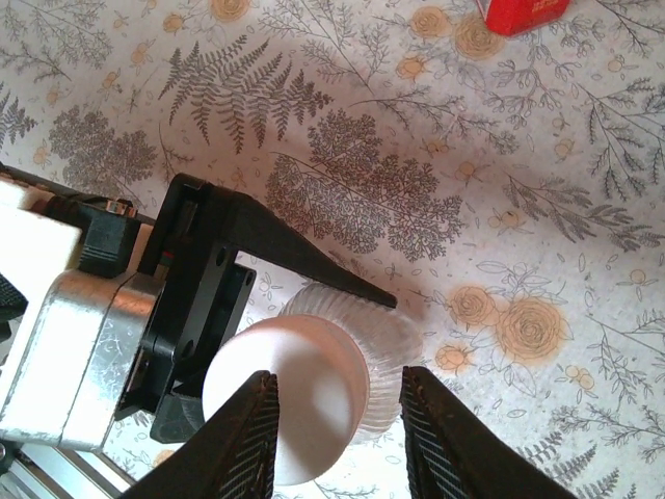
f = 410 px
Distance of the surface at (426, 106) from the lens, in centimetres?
30.7

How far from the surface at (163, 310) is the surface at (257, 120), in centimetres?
22.4

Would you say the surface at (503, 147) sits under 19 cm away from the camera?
no

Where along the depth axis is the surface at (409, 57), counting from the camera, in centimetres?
31.4

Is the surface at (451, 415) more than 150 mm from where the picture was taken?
no

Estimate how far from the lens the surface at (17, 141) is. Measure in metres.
0.384

